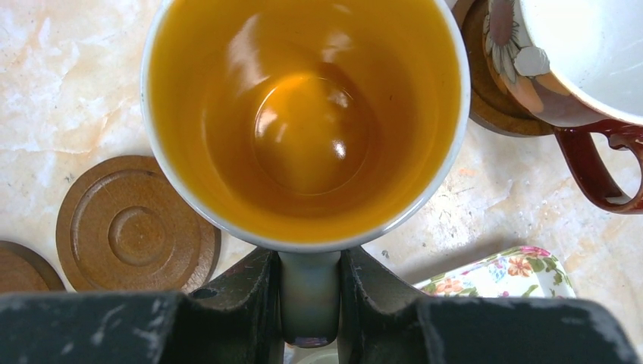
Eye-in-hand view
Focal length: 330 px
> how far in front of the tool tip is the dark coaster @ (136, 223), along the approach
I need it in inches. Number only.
1.6
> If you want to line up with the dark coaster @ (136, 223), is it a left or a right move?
left
